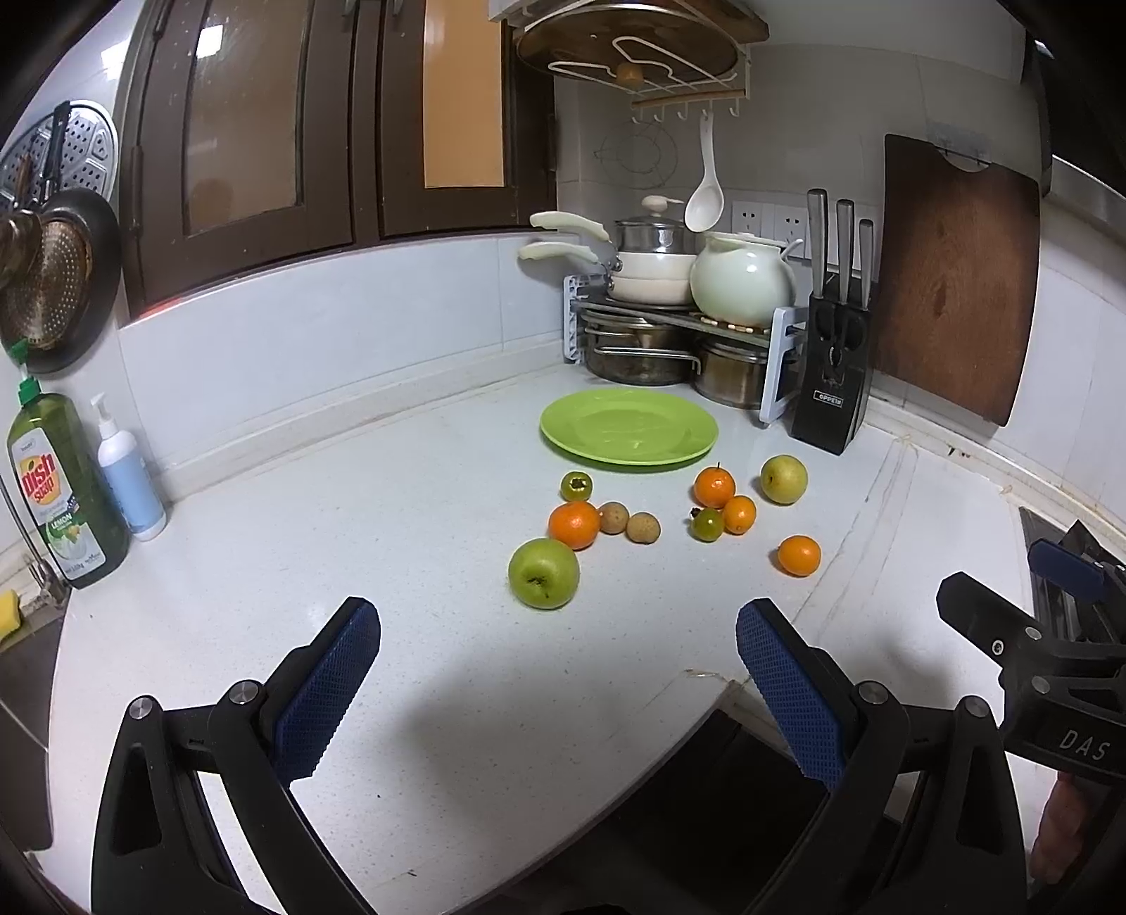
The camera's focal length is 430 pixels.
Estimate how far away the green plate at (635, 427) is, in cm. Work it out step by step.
Real span ≈ 22.0 cm
Edges: (540, 421), (718, 433)
Span in the image = √((718 - 540)² + (433 - 421)²) = 178 px
Distance from the camera = focal length · real span / span in the image = 430 · 22.0 / 178 = 53.1 cm
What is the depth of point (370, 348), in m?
0.564
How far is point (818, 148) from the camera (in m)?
0.447
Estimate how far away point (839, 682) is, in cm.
6.5
